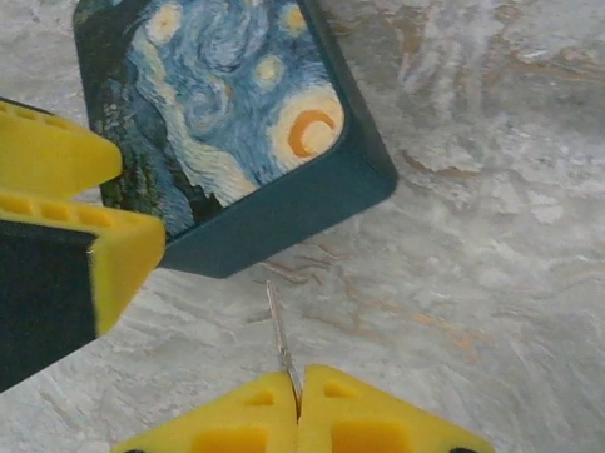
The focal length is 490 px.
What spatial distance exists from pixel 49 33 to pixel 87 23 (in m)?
0.185

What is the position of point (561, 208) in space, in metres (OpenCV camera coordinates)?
(0.114, -0.008, 0.216)

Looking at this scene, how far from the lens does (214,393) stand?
0.273 m

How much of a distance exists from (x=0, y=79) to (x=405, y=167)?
39.4 cm

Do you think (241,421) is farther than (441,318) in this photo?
No

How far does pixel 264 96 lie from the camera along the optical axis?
0.670 ft

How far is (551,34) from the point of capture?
0.232 meters

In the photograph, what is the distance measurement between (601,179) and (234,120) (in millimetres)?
160

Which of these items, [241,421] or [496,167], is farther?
[496,167]

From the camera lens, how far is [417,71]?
0.849 feet

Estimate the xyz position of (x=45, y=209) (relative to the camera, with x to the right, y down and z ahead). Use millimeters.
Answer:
(-77, -5, 144)

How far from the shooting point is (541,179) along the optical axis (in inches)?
8.73

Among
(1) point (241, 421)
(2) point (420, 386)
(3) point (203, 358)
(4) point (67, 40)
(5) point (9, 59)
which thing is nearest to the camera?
(1) point (241, 421)

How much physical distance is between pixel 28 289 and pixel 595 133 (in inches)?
9.01

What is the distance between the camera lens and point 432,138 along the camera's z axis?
0.814 ft

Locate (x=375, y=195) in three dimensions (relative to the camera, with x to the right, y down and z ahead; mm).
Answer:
(35, -15, 240)

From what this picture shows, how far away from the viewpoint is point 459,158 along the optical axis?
0.240 meters

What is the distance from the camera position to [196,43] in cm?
22.9

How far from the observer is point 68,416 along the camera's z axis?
12.45 inches

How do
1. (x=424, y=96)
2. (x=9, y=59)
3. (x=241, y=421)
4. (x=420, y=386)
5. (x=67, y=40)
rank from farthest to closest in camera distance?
(x=9, y=59) → (x=67, y=40) → (x=424, y=96) → (x=420, y=386) → (x=241, y=421)

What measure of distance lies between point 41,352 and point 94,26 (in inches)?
7.81

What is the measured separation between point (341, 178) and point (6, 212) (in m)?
0.124
